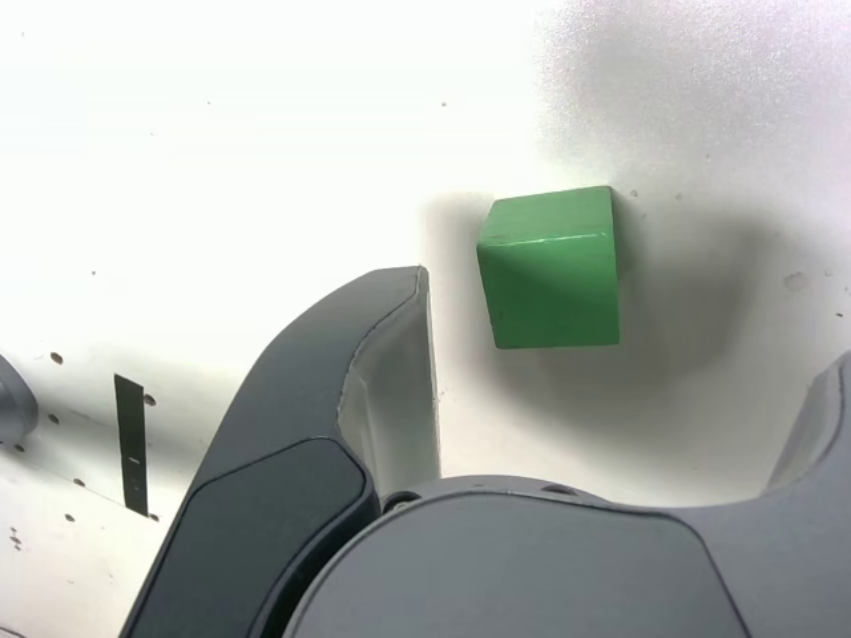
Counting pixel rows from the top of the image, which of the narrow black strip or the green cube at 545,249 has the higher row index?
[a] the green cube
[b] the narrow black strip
b
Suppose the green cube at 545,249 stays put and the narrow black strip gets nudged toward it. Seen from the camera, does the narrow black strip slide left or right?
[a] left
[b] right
b
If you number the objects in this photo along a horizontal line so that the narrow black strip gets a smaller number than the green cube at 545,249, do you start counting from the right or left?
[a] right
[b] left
b
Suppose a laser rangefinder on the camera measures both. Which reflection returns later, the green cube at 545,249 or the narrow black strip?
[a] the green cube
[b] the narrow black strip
b
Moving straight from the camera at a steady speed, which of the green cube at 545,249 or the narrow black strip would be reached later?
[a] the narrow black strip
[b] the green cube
a
